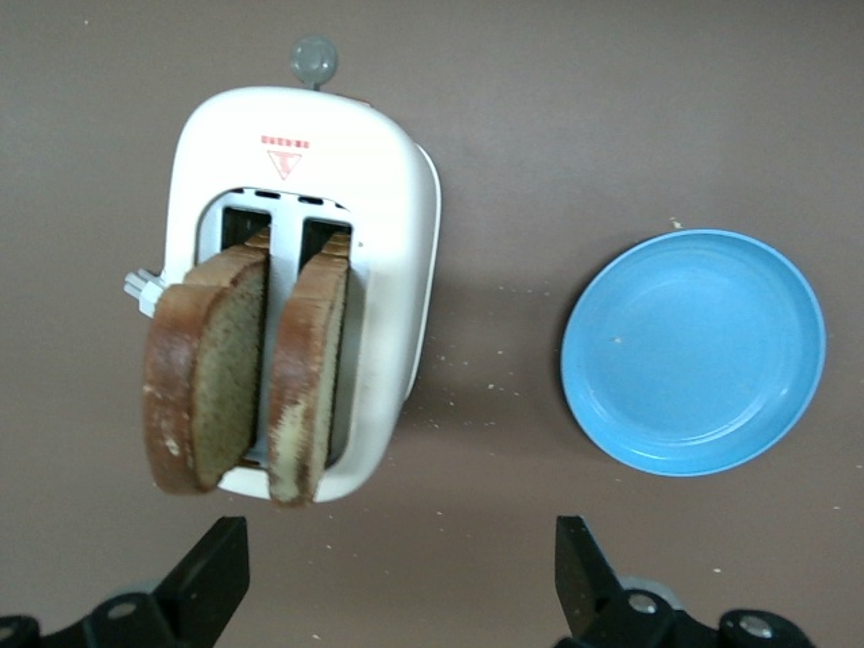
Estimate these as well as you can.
To reach the bread slice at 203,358, the blue plate at 694,350 would have to move horizontally in the image, toward the left.
the bread slice is the destination; in depth from the camera, the blue plate at 694,350 goes closer
